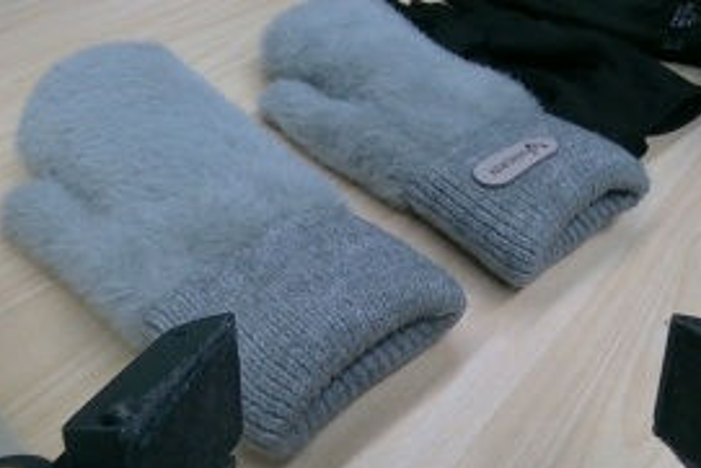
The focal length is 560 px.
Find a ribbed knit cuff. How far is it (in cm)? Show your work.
Location: (342, 303)
Edges: (253, 242), (368, 385)
Size in the image = sqrt((368 - 253)^2 + (385 - 242)^2) = 184 px
Physical size: about 6.0 cm
Distance = focal length * physical size / size in the image = 560 * 6.0 / 184 = 18.3 cm
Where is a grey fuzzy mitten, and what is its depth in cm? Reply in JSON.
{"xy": [174, 213], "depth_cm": 19.7}
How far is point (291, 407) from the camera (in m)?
0.154
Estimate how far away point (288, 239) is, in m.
0.187
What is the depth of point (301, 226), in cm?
19.2
